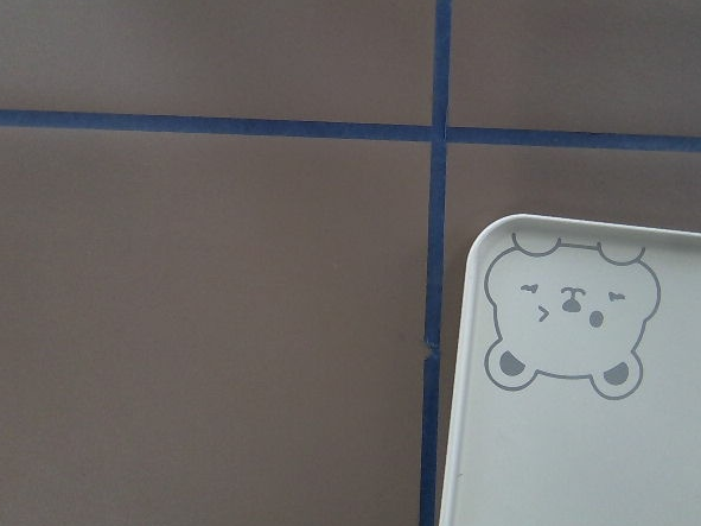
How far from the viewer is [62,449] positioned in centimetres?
34.2

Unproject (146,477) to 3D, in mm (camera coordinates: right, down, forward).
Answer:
(-127, 133, 343)

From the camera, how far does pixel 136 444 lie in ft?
1.13

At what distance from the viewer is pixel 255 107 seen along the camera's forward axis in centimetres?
34.3

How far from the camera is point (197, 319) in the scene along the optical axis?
0.34 m

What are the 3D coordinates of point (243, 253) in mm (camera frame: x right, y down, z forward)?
(-66, -6, 344)

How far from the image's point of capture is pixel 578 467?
344 mm

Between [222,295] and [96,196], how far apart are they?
0.320 ft

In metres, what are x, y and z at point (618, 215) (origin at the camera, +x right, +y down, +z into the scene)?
(0.170, -0.030, 0.347)

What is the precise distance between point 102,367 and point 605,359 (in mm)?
314

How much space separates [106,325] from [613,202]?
0.33 m

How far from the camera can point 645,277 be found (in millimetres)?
346

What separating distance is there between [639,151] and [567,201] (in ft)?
0.18

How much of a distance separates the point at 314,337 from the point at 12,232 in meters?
0.20

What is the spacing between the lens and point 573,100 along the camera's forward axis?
346 mm

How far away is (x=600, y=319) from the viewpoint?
346 mm

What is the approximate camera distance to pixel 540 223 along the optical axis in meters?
0.34
